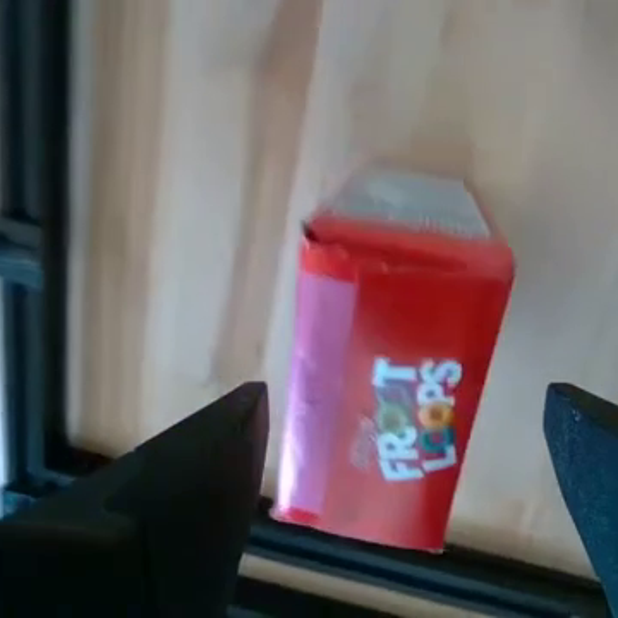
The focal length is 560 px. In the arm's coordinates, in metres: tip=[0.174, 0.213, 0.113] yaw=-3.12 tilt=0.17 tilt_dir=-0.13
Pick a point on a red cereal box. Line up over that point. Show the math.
Red cereal box: at (404, 254)
Where the gripper would land: (415, 410)
Error right in the image: about -0.003 m
Error up in the image: about 0.031 m
Image right, in the arm's axes = (cos(yaw), sin(yaw)) = (cos(-3.12), sin(-3.12)) = (-1.000, -0.022)
Image up, in the arm's axes = (-sin(yaw), cos(yaw)) = (0.022, -1.000)
Move = error right * image right + error up * image up = -0.003 * (-1.000, -0.022) + 0.031 * (0.022, -1.000) = (0.004, -0.031) m
Target = tip + move = (0.174, 0.213) + (0.004, -0.031) = (0.178, 0.182) m
Length of the move = sqrt(0.004^2 + (-0.031)^2) = 0.031 m
Lined up already (within 0.02 m)? 0.031 >= 0.02, so no
